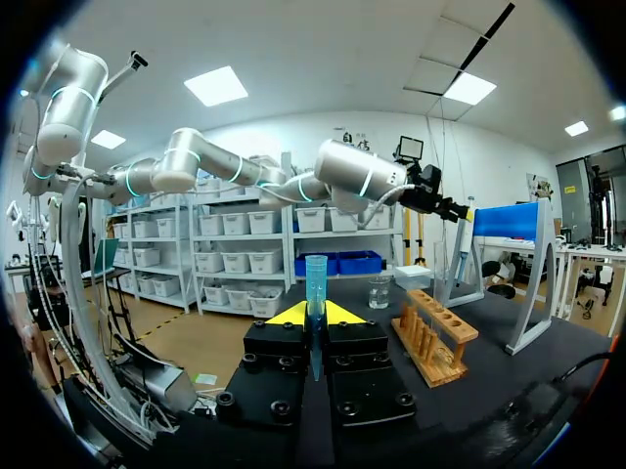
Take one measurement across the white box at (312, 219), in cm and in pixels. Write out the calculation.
Actual span ≈ 25.4 cm
Opposite edges: (297, 219), (324, 219)
Span in pixels = 324 - 297 = 27 px
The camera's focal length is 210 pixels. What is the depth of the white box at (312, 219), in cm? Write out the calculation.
Distance from the camera = focal length × actual span / span in pixels = 210 × 25.4 / 27 = 197.6 cm
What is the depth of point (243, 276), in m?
2.027
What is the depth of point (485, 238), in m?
1.785
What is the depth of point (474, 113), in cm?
210.1
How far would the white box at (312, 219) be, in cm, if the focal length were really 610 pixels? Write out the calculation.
Distance from the camera = focal length × actual span / span in pixels = 610 × 25.4 / 27 = 573.9 cm
